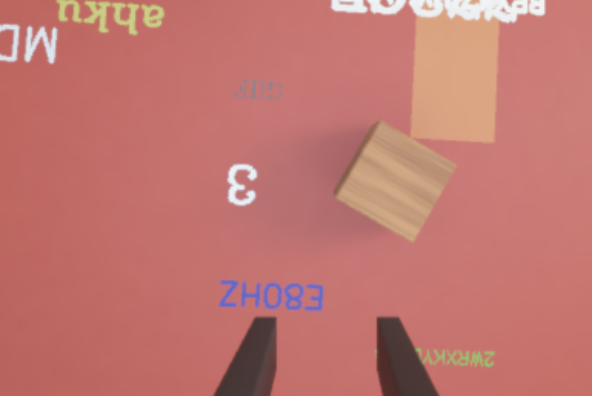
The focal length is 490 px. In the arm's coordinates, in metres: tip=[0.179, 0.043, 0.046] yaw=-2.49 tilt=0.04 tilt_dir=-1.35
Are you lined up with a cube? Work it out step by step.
Cube: at (394, 181)
Spot straight below the gripper: (324, 267)
Gap right in the image ≈ 0.027 m
Gap up in the image ≈ 0.042 m
Image right, in the arm's axes = (cos(yaw), sin(yaw)) = (cos(-2.49), sin(-2.49)) = (-0.795, -0.606)
Image up, in the arm's axes = (-sin(yaw), cos(yaw)) = (0.606, -0.795)
Move = gap right × image right + gap up × image up = 0.027 × (-0.795, -0.606) + 0.042 × (0.606, -0.795) = (0.004, -0.050) m
New position = tip + move = (0.179, 0.043) + (0.004, -0.050) = (0.183, -0.007) m
Distance to move = √(0.004² + (-0.050)²) = 0.050 m
Lined up (within 0.02 m)? 0.050 ≥ 0.02, so no
